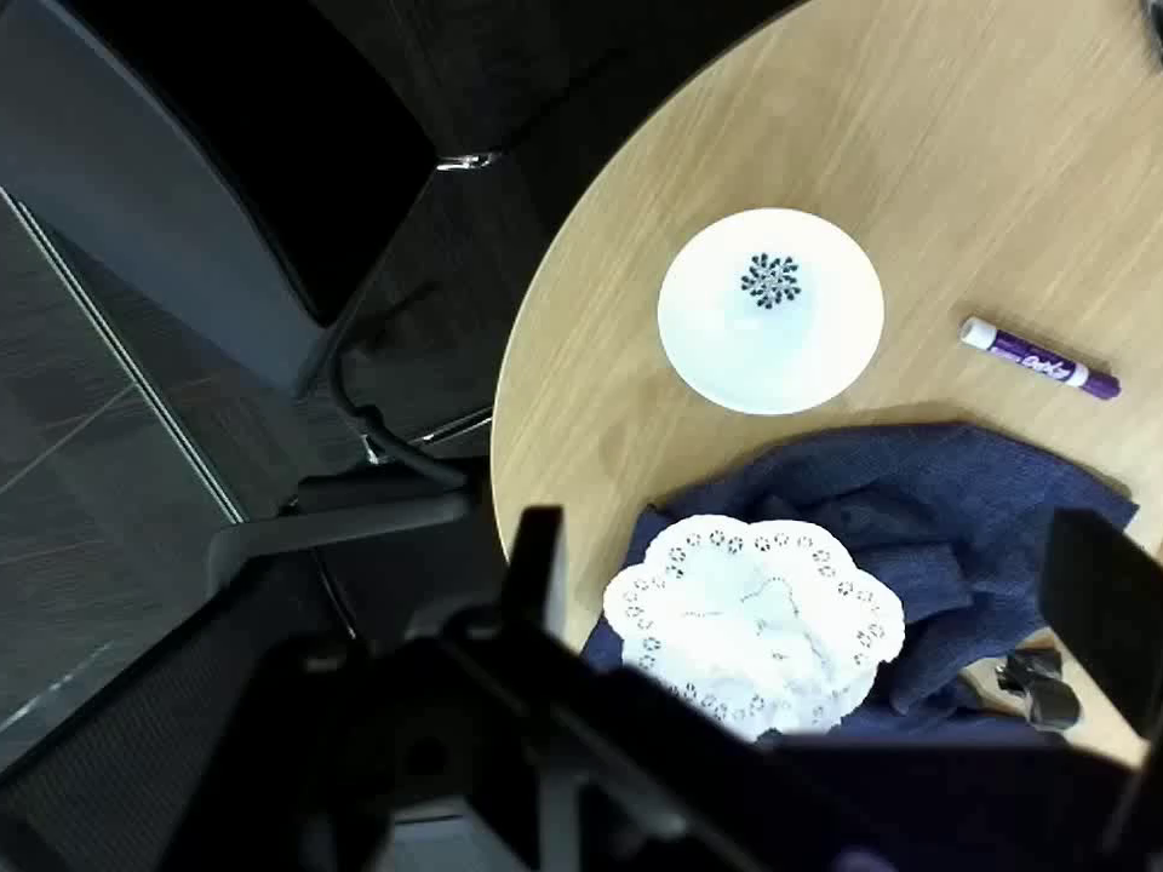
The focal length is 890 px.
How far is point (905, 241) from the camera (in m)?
0.61
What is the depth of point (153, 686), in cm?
93.5
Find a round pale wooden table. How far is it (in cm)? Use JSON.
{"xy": [603, 304], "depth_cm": 66.2}
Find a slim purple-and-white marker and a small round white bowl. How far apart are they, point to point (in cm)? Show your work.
Slim purple-and-white marker: pixel (1040, 359), depth ≈ 62.1 cm
Small round white bowl: pixel (772, 356), depth ≈ 64.3 cm
Difference in the image plane ≈ 18.4 cm
Depth difference = 64.3 - 62.1 = 2.2 cm
Straight-line distance = √(difference in the image plane² + depth difference²) = √(18.4² + 2.2²) = 18.5 cm
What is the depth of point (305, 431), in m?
1.73
